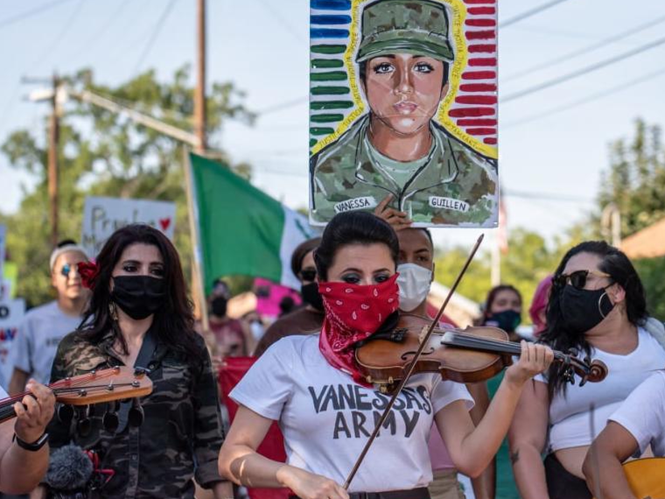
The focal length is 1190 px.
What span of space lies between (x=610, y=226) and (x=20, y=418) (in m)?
43.9

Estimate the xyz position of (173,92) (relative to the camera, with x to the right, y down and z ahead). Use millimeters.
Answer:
(-8251, -8168, 62081)

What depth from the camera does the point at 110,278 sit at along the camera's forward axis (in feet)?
15.6

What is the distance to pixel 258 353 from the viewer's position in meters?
5.94

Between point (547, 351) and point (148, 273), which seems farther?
point (148, 273)

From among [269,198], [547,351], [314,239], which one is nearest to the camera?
[547,351]

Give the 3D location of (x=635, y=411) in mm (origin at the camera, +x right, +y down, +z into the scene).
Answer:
(1049, 559, 4073)

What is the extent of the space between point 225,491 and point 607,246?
1.82 meters

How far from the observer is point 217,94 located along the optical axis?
60402 mm

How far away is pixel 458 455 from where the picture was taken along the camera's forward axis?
3778 millimetres

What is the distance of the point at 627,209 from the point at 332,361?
45.2 meters

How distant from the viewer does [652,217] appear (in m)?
47.3

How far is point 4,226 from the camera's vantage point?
15064 mm

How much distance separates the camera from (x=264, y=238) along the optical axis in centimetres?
1060

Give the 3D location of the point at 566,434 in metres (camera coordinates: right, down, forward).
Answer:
(0.89, 0.71, 4.50)

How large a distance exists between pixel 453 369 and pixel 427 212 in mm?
1448

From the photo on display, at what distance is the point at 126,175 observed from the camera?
5984 centimetres

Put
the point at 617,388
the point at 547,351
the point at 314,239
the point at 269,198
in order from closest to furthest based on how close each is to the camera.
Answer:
1. the point at 547,351
2. the point at 617,388
3. the point at 314,239
4. the point at 269,198

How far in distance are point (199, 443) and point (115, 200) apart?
26.5ft

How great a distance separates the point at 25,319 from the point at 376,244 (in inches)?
173

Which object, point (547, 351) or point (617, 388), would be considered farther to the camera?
point (617, 388)

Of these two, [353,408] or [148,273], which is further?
[148,273]

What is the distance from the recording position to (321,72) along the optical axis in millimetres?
5071
